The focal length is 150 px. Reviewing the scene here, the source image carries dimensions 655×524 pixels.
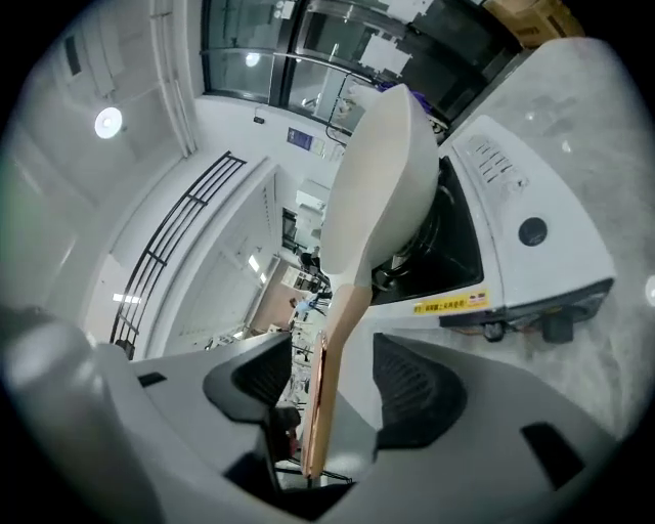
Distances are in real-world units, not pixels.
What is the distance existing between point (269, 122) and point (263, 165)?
38.64 inches

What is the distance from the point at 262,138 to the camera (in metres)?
2.369

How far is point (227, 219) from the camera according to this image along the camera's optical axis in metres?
2.409

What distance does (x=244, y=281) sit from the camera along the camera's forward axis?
4.283 metres

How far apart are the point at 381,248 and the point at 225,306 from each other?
188.97 inches

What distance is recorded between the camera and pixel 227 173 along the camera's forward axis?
2693 mm

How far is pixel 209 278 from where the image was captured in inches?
109.98

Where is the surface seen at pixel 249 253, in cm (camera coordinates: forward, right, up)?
(415.2, -232.5, 23.0)

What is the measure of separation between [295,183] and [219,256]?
2326mm

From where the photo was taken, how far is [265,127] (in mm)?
2133

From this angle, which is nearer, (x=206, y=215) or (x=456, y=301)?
(x=456, y=301)

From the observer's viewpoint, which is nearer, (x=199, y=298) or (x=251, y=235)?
(x=199, y=298)

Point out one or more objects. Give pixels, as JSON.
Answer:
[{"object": "handle", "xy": [325, 390]}]

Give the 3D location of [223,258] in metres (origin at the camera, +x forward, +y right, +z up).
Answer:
(3.065, -2.380, 0.064)

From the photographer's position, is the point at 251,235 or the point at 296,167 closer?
the point at 296,167

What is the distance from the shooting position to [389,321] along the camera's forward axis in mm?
199

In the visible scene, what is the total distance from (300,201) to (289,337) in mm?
3535

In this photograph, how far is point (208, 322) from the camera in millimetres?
3118
